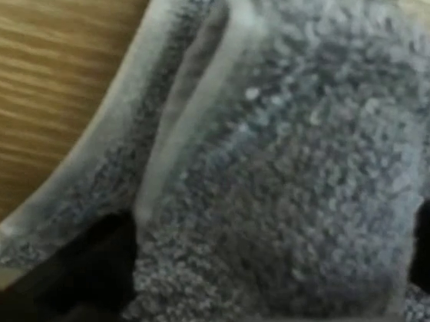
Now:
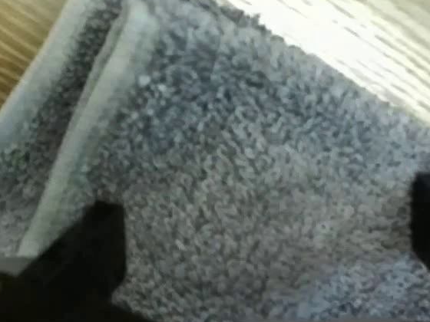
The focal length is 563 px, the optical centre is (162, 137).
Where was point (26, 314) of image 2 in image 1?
on the gripper
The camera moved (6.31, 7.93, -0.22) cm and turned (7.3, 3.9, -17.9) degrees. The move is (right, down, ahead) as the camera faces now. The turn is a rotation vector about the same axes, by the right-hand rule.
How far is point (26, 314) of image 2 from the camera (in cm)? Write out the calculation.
Same point in image 1: it moves with the camera, so can't triangulate
Estimated depth ≈ 9.6 cm
